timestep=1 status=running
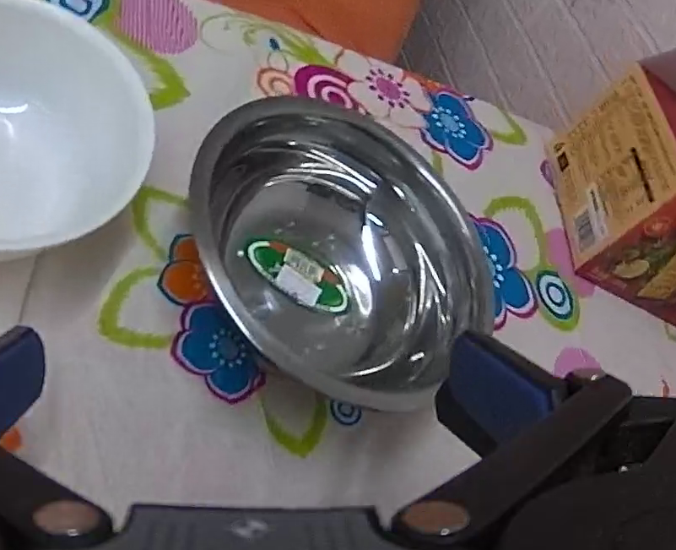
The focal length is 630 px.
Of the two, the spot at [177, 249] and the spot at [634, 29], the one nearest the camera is the spot at [177, 249].
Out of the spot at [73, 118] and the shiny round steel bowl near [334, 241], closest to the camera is the spot at [73, 118].
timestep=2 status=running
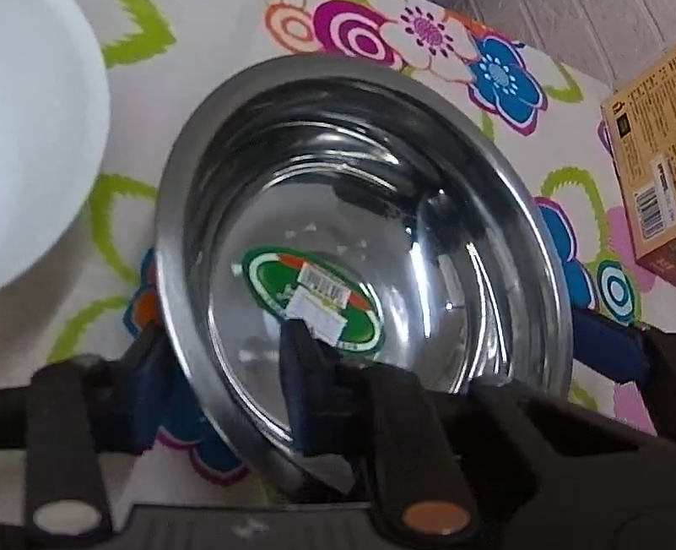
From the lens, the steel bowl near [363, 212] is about 8.2 inches away.
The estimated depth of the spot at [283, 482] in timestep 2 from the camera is 5.3 inches.
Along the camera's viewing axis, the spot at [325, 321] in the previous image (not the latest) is 11.2 inches out.
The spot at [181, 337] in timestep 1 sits 9.6 inches from the camera.
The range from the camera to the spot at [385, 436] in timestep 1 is 10.8 inches.
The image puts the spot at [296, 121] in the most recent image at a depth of 7.3 inches.
